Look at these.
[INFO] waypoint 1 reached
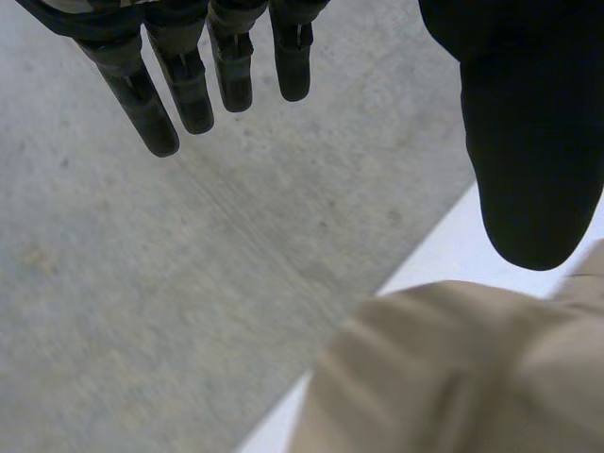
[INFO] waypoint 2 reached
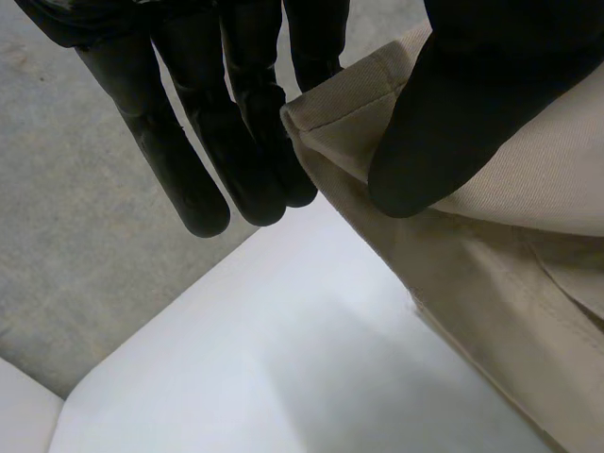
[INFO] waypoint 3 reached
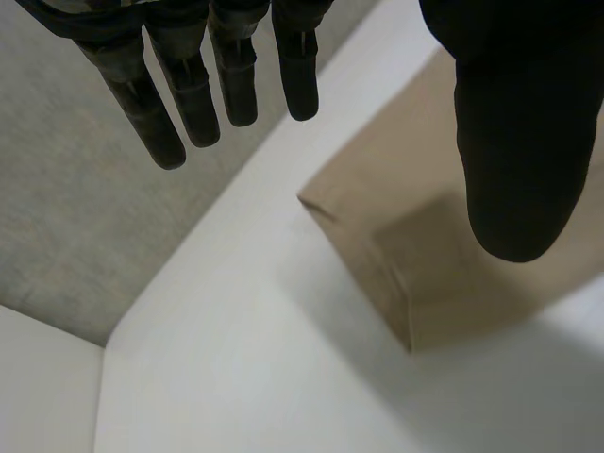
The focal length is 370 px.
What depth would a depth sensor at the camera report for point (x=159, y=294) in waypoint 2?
Approximately 25.0 inches
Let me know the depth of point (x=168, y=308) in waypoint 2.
Approximately 24.8 inches
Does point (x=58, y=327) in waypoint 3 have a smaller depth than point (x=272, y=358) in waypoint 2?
No
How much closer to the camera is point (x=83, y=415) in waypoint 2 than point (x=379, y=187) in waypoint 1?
6.8 inches
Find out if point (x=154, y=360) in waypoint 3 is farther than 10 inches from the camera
Yes
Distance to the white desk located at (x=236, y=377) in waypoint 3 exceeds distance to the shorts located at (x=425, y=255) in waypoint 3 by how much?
Approximately 2.3 inches
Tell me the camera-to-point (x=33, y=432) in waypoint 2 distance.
Approximately 19.3 inches
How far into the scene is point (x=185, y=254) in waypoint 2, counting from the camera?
Approximately 25.1 inches
